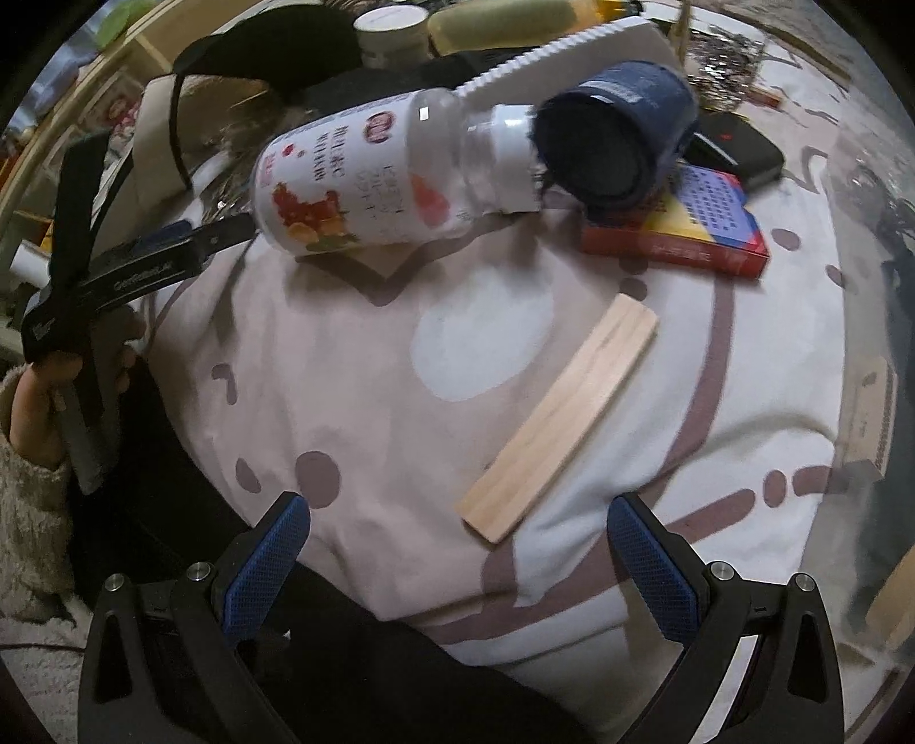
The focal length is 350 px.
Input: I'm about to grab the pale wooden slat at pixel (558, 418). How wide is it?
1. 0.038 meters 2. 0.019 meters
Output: 2.
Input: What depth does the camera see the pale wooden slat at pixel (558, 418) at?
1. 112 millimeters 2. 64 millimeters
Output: 1.
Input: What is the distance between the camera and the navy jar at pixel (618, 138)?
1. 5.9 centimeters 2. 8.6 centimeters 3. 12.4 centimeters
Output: 2.
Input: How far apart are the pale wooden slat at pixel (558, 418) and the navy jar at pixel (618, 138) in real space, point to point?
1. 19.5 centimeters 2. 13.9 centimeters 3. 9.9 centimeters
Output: 3.
